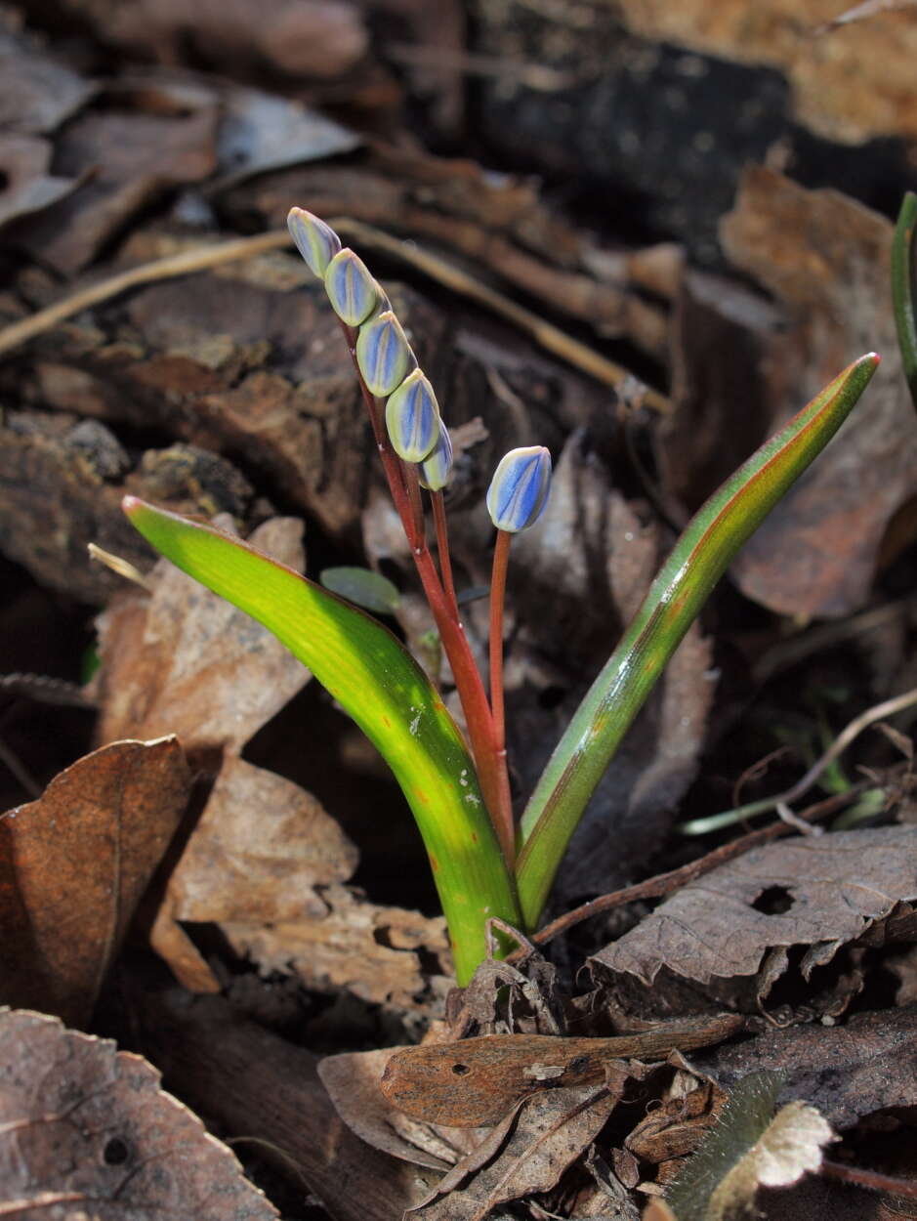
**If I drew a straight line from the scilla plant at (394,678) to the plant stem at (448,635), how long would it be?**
0.009 metres

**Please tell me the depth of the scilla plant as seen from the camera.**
0.182 metres

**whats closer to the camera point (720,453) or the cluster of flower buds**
The cluster of flower buds

